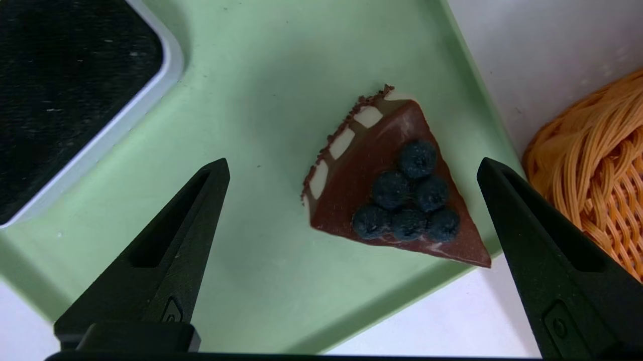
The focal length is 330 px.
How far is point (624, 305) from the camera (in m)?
0.063
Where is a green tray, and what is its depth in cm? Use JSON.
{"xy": [287, 56], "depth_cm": 15.9}
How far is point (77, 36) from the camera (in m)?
0.123
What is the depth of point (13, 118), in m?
0.130
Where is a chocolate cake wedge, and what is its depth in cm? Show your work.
Pixel: (383, 199)
Opposite edges: (319, 230), (449, 170)
Span in the image = sqrt((449 - 319)^2 + (230 - 170)^2) = 143 px
Real span: about 6.0 cm
Distance = focal length * real span / span in the image = 330 * 6.0 / 143 = 13.8 cm
